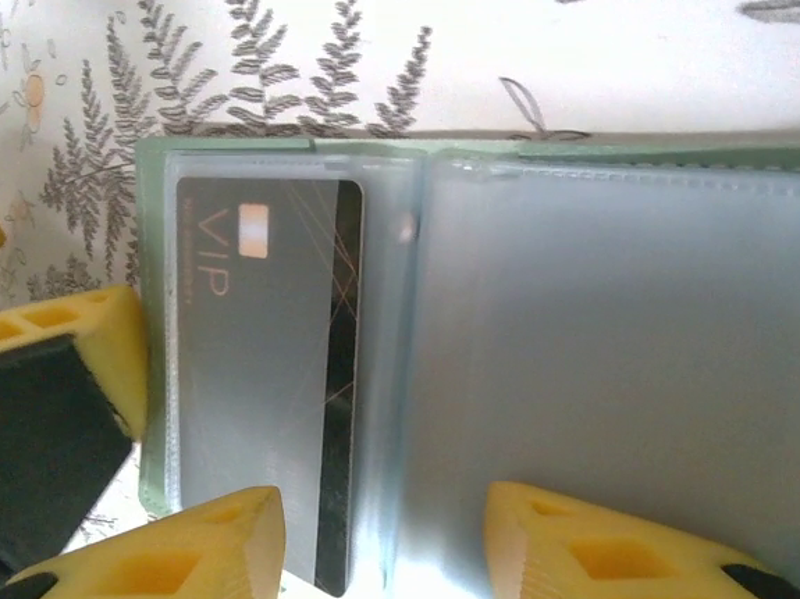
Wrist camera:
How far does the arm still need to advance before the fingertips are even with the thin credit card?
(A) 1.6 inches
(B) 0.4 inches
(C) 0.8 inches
A
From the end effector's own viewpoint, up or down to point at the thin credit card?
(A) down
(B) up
B
